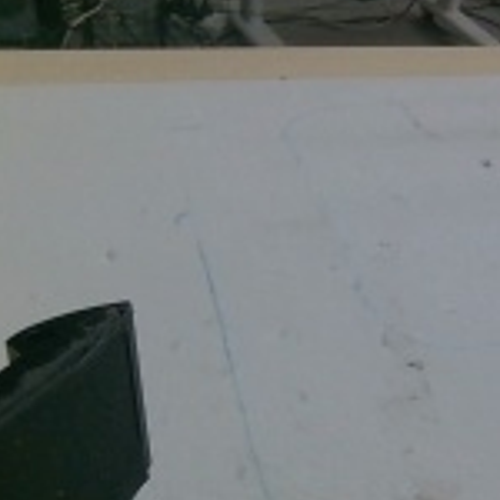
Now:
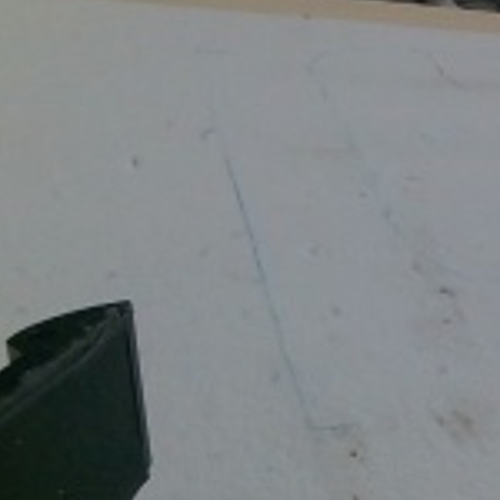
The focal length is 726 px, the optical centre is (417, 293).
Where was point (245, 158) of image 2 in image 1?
[217, 240]
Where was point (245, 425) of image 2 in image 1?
out of view
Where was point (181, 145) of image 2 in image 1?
[155, 232]
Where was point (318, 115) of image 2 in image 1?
[291, 185]
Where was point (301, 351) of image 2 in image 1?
[267, 443]
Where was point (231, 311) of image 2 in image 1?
[199, 406]
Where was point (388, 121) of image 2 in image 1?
[361, 184]
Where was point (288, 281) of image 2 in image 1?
[256, 369]
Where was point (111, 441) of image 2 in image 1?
on the gripper
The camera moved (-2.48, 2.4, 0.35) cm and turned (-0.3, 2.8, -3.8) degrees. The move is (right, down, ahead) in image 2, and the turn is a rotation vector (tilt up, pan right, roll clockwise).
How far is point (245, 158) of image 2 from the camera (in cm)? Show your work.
Same point in image 1: (217, 240)
Lens distortion: small
Corrected for the turn = (217, 240) rotated by (0.3, -2.8, 3.8) degrees = (182, 221)
Disparity in x = 182 - 245 = -63 px
Pixels from centre = 182 - 417 = -235 px
Depth = (focal length * move right - pixels from centre * move ahead) / disparity = (726 * (-2.48) - (-235) * 0.35) / (-63) = (-1800.48 - (-82.25)) / (-63) = -1718.23 / (-63) = 27.3 cm
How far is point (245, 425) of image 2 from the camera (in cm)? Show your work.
Same point in image 1: out of view, so can't triangulate
Estimated depth ≈ 19.2 cm
